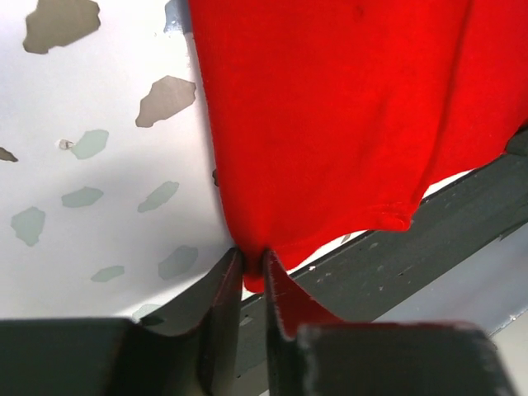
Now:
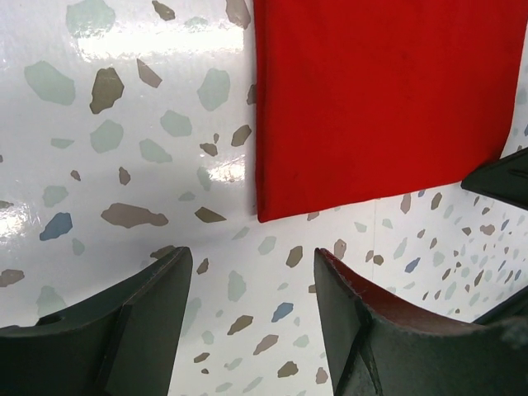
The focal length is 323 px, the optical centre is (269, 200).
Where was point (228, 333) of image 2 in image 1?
[31, 48]
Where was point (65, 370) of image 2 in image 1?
on the gripper
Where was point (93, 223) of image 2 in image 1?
out of view
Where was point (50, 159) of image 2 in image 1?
out of view
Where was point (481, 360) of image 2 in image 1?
on the gripper
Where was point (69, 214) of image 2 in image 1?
out of view
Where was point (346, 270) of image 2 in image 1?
on the gripper
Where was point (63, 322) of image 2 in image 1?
on the gripper
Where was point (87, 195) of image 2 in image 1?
out of view
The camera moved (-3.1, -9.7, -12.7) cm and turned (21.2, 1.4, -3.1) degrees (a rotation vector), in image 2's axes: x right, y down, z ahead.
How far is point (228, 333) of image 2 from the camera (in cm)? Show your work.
In image 1: (31, 48)
Lens distortion: small
With the camera's turn undone = (31, 48) rotated by (-21.2, -1.4, 3.1) degrees = (48, 165)
Shift in x = 48 - 228 = -180 px
Pixels from centre = 48 - 269 = -221 px
Depth = (focal length · move right - pixels from centre · move ahead) / shift = (323 · (-3.1) - (-221) · (-12.7)) / (-180) = (-1001.3 - 2806.7) / (-180) = -3808 / (-180) = 21.2 cm
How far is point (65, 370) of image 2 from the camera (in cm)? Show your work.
In image 1: it moves with the camera, so can't triangulate
Depth ≈ 5.5 cm
